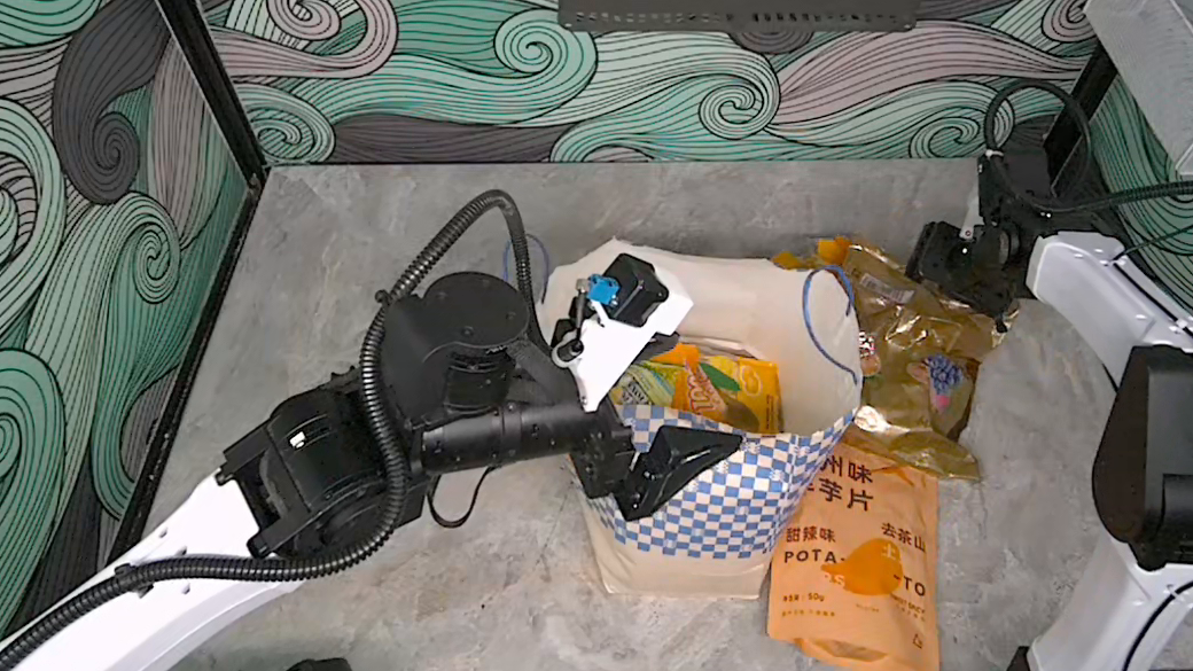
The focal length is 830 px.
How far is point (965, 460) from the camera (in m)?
0.908
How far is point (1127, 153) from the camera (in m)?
1.116
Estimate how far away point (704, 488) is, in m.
0.714
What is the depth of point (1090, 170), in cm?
119.9
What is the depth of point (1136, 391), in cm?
51.9
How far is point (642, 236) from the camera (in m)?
1.166
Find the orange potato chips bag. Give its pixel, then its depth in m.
(863, 522), 0.866 m
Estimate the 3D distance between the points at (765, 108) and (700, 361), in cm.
46.3
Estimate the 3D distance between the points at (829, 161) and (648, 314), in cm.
86.2
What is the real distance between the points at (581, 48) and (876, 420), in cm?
61.5
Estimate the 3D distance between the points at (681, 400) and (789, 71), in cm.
53.1
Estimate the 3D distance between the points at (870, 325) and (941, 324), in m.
0.081
